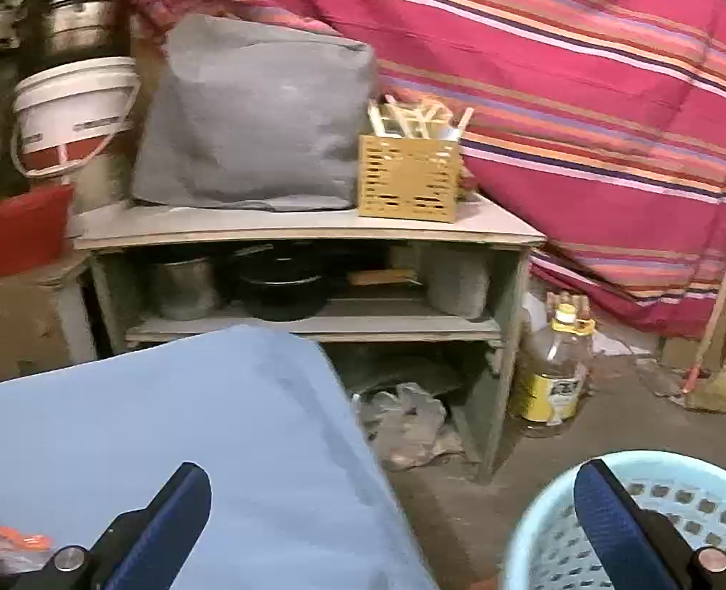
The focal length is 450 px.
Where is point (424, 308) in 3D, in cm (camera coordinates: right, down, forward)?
(11.8, 2.6, 85.0)

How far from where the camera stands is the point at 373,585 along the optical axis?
8.10 inches

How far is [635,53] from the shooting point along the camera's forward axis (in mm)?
893

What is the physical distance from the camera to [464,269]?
0.786 meters

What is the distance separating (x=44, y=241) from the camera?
0.642 meters

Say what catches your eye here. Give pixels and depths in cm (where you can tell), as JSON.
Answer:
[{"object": "blue cloth", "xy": [217, 460], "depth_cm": 29.5}, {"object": "striped red cloth", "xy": [534, 63], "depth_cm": 90.6}, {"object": "basket", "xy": [542, 575]}]

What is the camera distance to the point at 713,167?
1007mm

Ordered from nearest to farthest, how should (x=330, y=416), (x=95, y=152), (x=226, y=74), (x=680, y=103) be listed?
1. (x=330, y=416)
2. (x=226, y=74)
3. (x=95, y=152)
4. (x=680, y=103)

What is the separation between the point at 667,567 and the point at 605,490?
0.030 metres

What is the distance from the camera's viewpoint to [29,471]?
0.260 m

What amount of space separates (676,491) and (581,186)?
3.035 ft

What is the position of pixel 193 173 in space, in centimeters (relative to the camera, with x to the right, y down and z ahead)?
(-32.8, -23.9, 79.9)

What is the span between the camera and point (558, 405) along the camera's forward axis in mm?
990

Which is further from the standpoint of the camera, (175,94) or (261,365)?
(175,94)

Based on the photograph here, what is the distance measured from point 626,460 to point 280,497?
0.808 ft

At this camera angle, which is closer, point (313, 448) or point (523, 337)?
point (313, 448)

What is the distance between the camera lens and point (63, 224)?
0.681 m

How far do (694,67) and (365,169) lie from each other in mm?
1050
